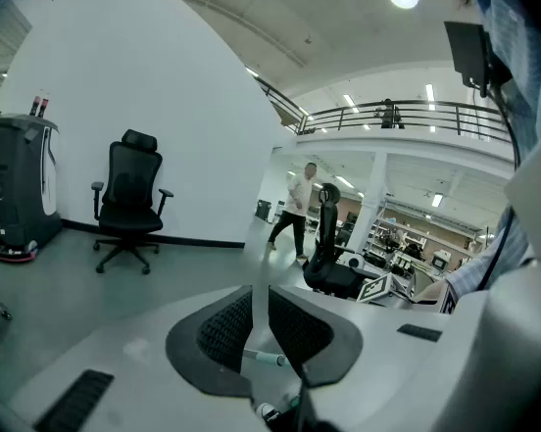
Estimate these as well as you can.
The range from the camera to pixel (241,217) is 213.8 centimetres.
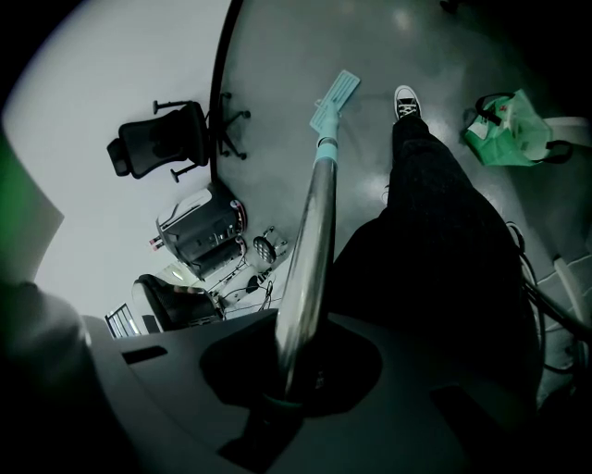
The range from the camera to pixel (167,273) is 472.9 centimetres.
